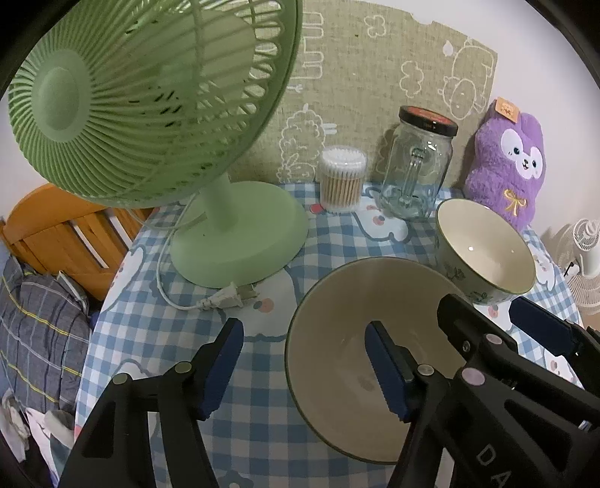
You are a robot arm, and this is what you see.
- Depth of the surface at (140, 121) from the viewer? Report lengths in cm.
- 6.5cm
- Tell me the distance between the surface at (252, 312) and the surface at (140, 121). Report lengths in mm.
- 173mm
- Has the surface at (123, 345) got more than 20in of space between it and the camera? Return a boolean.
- False
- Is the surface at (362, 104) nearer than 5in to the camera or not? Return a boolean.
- False
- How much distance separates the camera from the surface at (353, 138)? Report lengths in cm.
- 28.0cm
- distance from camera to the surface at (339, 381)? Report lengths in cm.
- 12.8cm
